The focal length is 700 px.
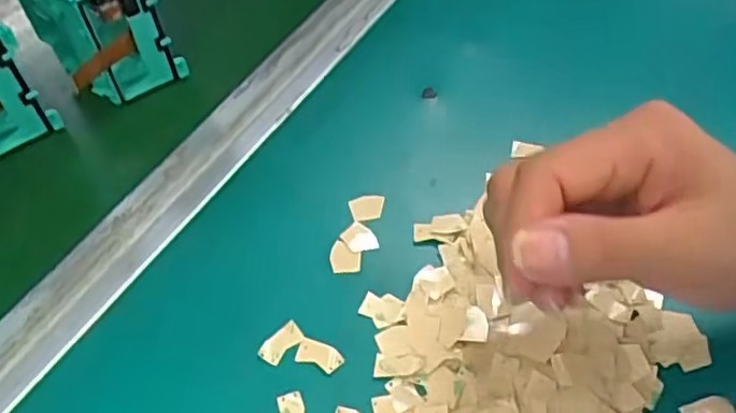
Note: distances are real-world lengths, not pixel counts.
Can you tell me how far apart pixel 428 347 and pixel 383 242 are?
0.195ft

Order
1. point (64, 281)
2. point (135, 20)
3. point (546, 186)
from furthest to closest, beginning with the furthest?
point (135, 20) > point (64, 281) > point (546, 186)

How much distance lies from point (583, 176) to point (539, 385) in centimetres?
10.4

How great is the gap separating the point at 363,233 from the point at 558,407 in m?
0.119

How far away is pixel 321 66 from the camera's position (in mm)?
405

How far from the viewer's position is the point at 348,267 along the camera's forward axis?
1.058 feet

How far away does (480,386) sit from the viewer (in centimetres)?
28.4

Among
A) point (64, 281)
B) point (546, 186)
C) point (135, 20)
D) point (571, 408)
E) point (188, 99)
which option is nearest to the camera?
point (546, 186)

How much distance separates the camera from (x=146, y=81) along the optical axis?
403mm

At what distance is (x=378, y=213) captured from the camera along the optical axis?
33.9cm

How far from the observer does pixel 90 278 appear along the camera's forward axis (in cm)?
32.7

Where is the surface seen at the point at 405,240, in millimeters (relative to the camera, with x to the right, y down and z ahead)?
(18, 16, 333)

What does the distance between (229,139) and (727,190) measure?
24.2 centimetres

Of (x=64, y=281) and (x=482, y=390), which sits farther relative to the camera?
(x=64, y=281)

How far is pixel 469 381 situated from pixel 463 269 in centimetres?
5.2

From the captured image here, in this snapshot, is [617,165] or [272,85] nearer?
[617,165]

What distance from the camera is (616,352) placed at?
0.292 metres

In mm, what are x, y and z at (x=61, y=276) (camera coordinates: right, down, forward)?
(-145, 33, 328)

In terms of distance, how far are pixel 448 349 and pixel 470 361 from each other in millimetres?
11

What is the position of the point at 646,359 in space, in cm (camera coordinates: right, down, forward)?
(11.7, 6.4, 29.3)

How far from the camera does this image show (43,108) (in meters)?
0.376

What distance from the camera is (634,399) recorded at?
28.3 cm

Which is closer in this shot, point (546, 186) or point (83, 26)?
point (546, 186)
